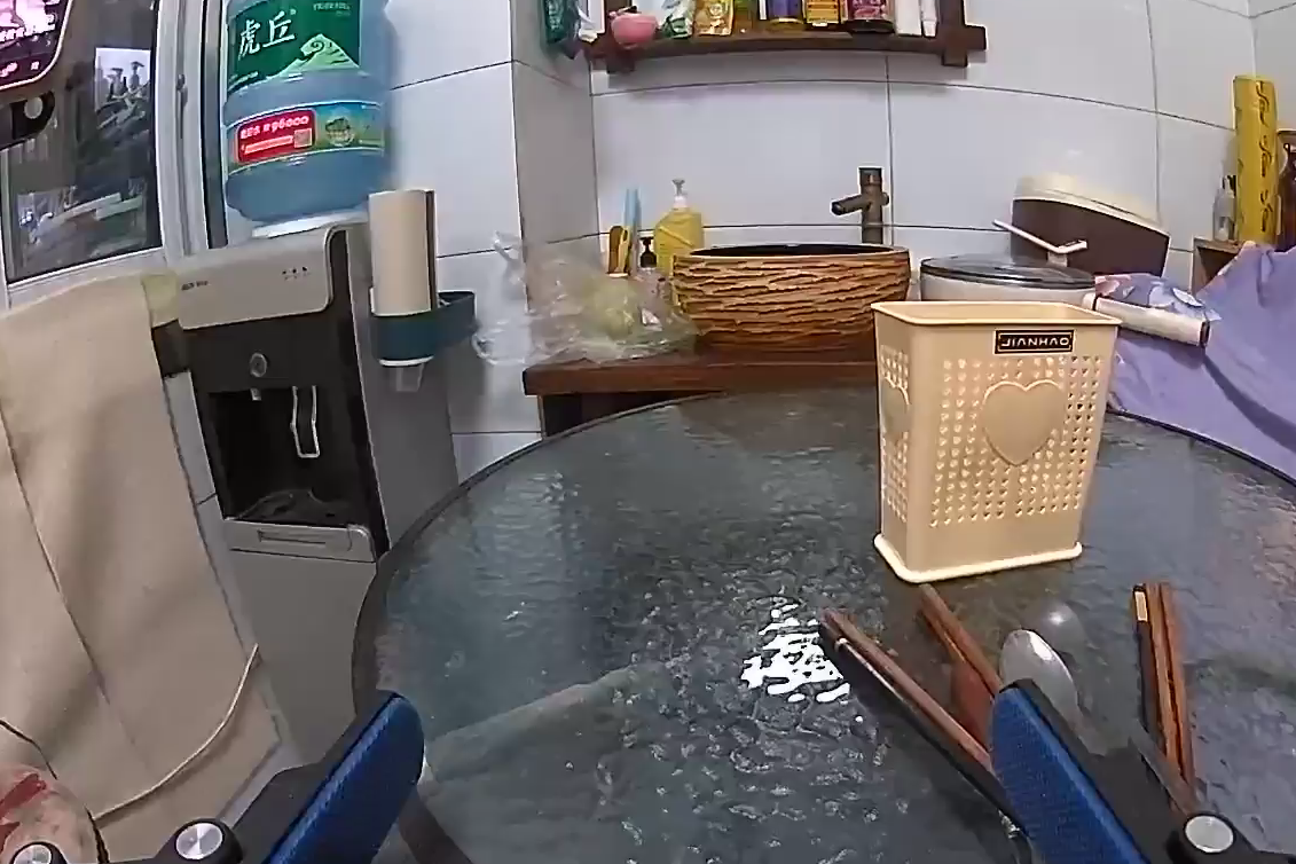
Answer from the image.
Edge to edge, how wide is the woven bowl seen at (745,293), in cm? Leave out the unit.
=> 14.9
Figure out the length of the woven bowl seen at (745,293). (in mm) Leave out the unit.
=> 361
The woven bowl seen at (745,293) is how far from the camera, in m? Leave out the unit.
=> 0.986
